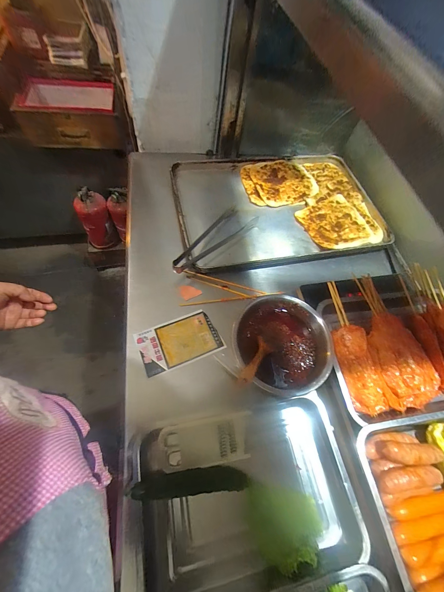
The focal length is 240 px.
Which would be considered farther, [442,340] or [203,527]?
[442,340]

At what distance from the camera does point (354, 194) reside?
78.6 centimetres

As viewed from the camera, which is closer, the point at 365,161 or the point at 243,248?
the point at 243,248

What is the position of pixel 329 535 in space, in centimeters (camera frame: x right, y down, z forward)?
(17.8, 39.6, 40.5)

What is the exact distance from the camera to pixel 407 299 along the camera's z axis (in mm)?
603

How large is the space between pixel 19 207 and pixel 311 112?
1.30m

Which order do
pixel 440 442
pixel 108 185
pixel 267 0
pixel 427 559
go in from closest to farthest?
1. pixel 427 559
2. pixel 440 442
3. pixel 267 0
4. pixel 108 185

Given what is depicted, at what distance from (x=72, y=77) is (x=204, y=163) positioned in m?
0.59

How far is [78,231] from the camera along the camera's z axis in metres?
1.37

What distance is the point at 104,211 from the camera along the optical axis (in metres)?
1.12

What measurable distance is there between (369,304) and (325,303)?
10.0 centimetres

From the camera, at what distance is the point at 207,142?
863 mm

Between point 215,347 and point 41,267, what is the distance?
1.43m

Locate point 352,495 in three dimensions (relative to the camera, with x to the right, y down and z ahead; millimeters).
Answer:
(227, 349, 427)

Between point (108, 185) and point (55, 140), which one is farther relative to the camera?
point (108, 185)

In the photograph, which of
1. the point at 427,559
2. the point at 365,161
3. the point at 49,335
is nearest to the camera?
the point at 427,559

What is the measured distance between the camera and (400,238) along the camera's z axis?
3.464ft

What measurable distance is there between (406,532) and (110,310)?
138.7 cm

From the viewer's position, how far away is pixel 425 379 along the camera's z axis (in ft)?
1.56

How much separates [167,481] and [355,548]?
0.32 meters

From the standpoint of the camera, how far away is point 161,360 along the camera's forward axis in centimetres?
50.9

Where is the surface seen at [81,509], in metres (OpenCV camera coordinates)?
(-0.118, 0.180, 0.207)

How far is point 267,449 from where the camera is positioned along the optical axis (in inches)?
17.71
